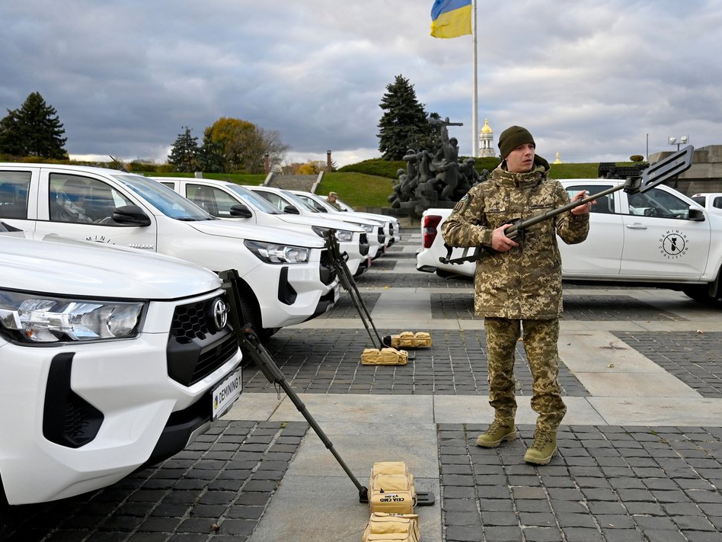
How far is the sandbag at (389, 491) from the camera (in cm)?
350.6
